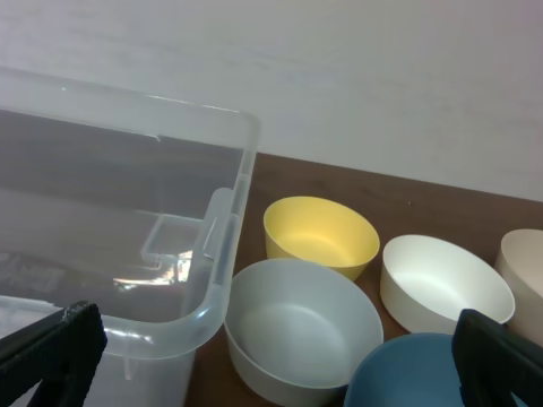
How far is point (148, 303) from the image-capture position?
0.300 metres

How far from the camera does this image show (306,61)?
1.721ft

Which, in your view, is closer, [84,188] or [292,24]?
[84,188]

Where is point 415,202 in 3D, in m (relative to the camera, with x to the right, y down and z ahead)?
(0.215, -0.001, 0.544)

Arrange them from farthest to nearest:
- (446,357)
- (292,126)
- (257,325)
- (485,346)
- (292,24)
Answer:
1. (292,126)
2. (292,24)
3. (257,325)
4. (446,357)
5. (485,346)

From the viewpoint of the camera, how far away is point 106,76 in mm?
537

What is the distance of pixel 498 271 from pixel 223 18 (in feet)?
1.479

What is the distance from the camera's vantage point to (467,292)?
0.365m

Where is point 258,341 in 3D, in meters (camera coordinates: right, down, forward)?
(-0.010, 0.109, 0.288)

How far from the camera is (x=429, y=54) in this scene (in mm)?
521

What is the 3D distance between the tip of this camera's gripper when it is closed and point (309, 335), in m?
0.222

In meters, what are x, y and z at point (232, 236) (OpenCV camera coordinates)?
(-0.020, 0.017, 0.189)

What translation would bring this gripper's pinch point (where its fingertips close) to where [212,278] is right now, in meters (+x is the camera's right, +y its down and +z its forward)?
(-0.026, -0.001, 0.068)

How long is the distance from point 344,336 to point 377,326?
0.123ft

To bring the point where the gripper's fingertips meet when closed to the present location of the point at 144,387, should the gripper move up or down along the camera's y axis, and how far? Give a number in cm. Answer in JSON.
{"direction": "down", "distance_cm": 5.4}

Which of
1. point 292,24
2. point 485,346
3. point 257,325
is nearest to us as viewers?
point 485,346

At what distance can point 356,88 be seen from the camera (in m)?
0.544

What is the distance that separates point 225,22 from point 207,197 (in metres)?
0.269

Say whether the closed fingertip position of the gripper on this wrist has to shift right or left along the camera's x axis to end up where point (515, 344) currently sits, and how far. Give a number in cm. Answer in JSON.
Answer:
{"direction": "right", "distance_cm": 4.9}

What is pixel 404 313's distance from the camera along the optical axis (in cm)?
31.8

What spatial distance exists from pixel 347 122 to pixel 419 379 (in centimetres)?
40.4

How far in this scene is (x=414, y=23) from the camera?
1.642 feet

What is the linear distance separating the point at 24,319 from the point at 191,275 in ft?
0.653

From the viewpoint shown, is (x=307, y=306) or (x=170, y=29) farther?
(x=170, y=29)

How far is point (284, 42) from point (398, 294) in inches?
14.69

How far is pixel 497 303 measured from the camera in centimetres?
33.3
